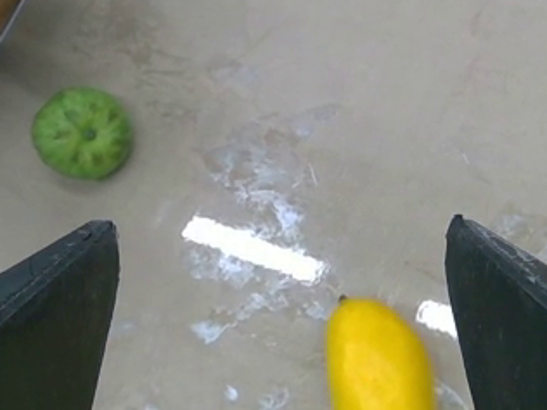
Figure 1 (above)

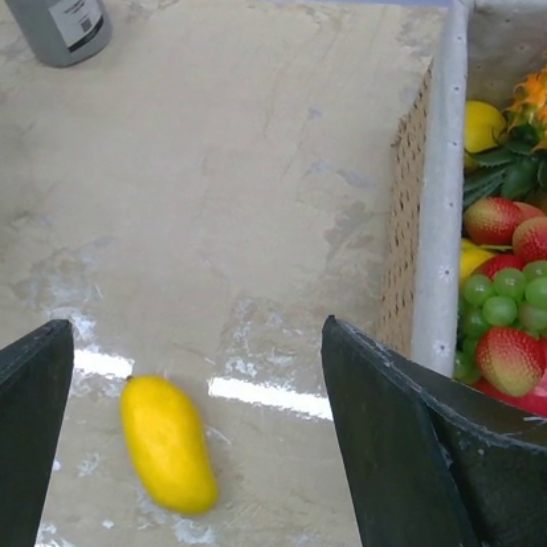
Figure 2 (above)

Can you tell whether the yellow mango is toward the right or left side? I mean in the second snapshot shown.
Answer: left
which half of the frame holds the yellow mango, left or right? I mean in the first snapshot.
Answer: right
